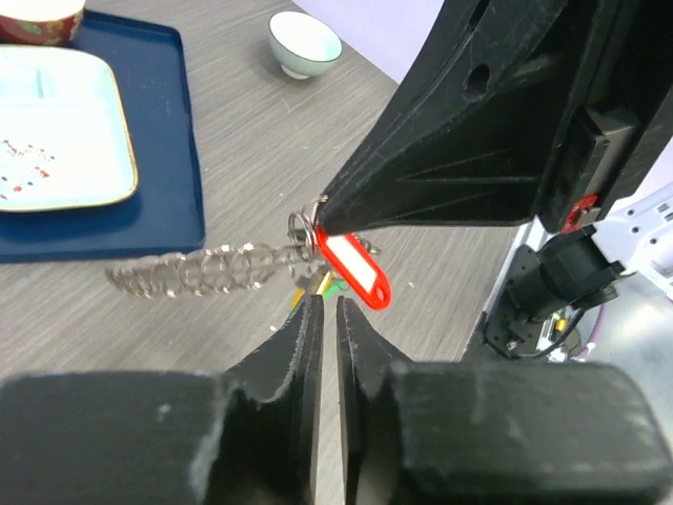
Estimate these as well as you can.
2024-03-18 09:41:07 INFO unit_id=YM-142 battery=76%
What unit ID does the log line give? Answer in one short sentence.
The unit ID is YM-142.

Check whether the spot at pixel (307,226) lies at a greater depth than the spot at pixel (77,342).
no

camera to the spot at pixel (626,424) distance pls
It's about 3.1 centimetres away.

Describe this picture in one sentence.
A robot's wrist camera looks past dark gripper fingers at a wood-grain table with dishes, a blue tray and a coiled cord with a red tag, while a black robot part reaches in from the upper right.

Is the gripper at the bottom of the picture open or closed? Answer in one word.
Open

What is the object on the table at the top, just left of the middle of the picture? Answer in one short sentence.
It is a small pale green bowl.

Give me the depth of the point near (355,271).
About 17.1 centimetres from the camera.

